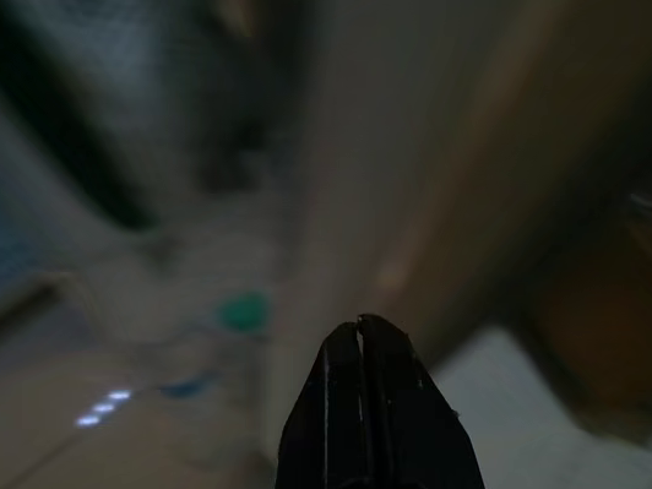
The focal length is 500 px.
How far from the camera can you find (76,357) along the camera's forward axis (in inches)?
34.25

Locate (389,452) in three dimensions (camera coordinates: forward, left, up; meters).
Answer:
(0.069, -0.009, -0.029)

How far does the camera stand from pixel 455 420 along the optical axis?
0.076 meters

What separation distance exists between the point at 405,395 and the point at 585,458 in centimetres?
103.5

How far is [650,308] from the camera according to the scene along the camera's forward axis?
829 millimetres

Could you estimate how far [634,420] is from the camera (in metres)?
0.904

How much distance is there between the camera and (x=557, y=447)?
927mm

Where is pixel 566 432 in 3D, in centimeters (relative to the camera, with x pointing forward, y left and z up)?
(94.5, -46.1, -36.0)

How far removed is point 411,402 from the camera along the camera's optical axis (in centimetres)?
7.7

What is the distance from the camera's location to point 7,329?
34.73 inches

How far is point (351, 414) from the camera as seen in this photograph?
0.076 meters

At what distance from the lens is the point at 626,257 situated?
834 millimetres

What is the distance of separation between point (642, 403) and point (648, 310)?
16.8 cm

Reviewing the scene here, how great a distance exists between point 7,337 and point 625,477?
1.159 m

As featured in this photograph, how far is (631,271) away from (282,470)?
0.925 meters

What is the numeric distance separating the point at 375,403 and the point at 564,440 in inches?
40.39

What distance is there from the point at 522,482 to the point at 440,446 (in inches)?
37.94

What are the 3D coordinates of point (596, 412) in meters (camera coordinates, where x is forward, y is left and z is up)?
(0.950, -0.520, -0.323)
